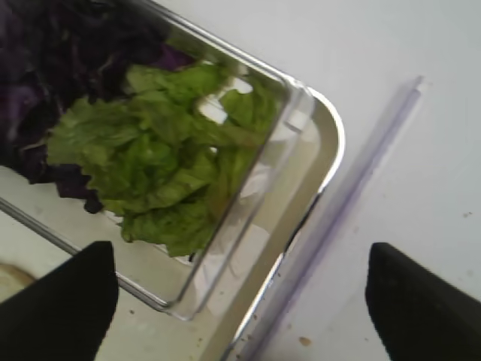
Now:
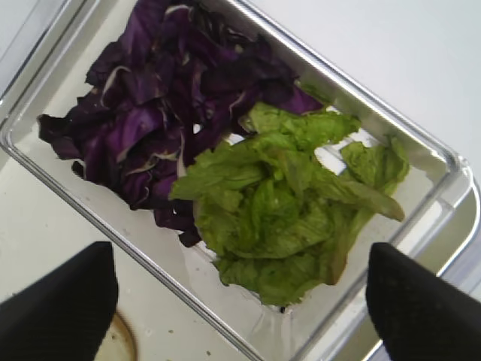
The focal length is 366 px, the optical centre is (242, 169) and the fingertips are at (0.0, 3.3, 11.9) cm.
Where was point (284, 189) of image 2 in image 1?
[161, 141]
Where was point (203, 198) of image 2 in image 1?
[80, 158]
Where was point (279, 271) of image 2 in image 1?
[175, 221]
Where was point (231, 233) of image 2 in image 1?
[121, 190]
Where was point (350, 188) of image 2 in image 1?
[225, 132]
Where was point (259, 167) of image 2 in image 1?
[135, 123]
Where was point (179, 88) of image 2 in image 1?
[53, 61]
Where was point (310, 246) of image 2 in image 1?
[196, 191]
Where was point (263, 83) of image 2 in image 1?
[129, 45]
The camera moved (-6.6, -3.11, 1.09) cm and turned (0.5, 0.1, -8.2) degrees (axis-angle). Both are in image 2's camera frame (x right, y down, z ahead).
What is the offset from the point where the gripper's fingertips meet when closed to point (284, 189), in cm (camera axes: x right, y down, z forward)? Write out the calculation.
In image 1: (161, 141)
Lens distortion: small
Corrected for the turn = (161, 141) rotated by (-0.5, -0.1, 8.2) degrees = (165, 133)
Disparity in x = 165 - 284 = -119 px
Pixels from centre = 165 - 242 = -77 px
Depth = (focal length · move right - pixels from centre · move ahead) / disparity = (366 · (-6.6) - (-77) · 1.09) / (-119) = (-2415.6 - (-83.93)) / (-119) = -2331.67 / (-119) = 19.6 cm
Right of the camera = (x - centre x) · depth / focal length = (284 - 242) · 19.6 / 366 = 2.2 cm
Down from the camera = (y - centre y) · depth / focal length = (189 - 169) · 19.6 / 366 = 1.1 cm
Offset = (right, down, depth) - fingertips = (2.2, 1.1, 19.6) - (0.0, 3.3, 11.9) = (2.2, -2.2, 7.7) cm
Is that point where the fingertips would close? no
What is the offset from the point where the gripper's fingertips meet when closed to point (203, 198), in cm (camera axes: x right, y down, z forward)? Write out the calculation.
In image 1: (80, 158)
Lens distortion: small
Corrected for the turn = (80, 158) rotated by (-0.5, -0.1, 8.2) degrees = (82, 138)
Disparity in x = 82 - 203 = -121 px
Pixels from centre = 82 - 242 = -160 px
Depth = (focal length · move right - pixels from centre · move ahead) / disparity = (366 · (-6.6) - (-160) · 1.09) / (-121) = (-2415.6 - (-174.4)) / (-121) = -2241.2 / (-121) = 18.5 cm
Right of the camera = (x - centre x) · depth / focal length = (203 - 242) · 18.5 / 366 = -2.0 cm
Down from the camera = (y - centre y) · depth / focal length = (198 - 169) · 18.5 / 366 = 1.5 cm
Offset = (right, down, depth) - fingertips = (-2.0, 1.5, 18.5) - (0.0, 3.3, 11.9) = (-2.0, -1.8, 6.6) cm
Is that point where the fingertips would close? no
